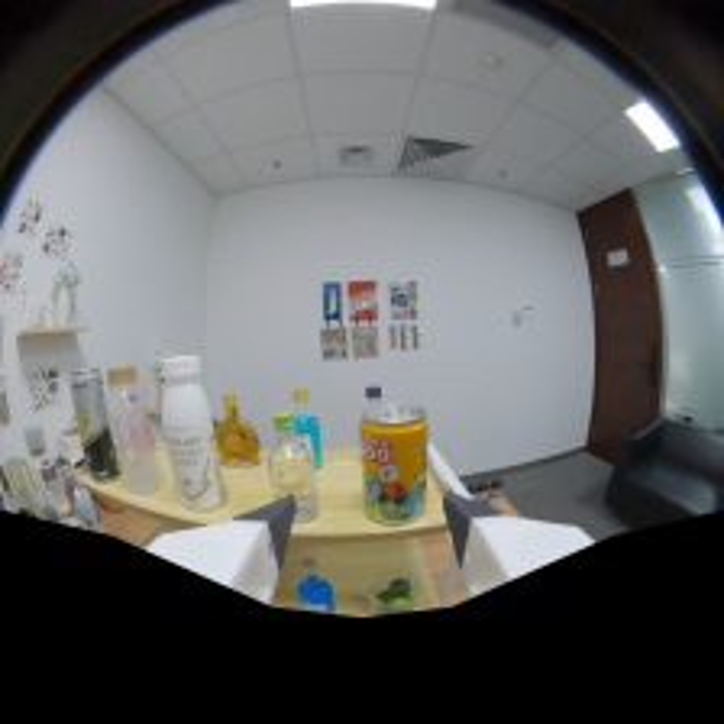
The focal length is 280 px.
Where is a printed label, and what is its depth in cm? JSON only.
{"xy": [392, 467], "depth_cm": 20.2}
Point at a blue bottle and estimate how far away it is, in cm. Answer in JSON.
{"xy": [305, 431], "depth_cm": 31.7}
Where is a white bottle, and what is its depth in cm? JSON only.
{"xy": [192, 434], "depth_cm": 21.1}
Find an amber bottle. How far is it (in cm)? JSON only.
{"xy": [237, 431], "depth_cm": 32.3}
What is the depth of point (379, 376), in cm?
203.4
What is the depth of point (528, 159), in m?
1.39
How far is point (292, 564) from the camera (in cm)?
33.5
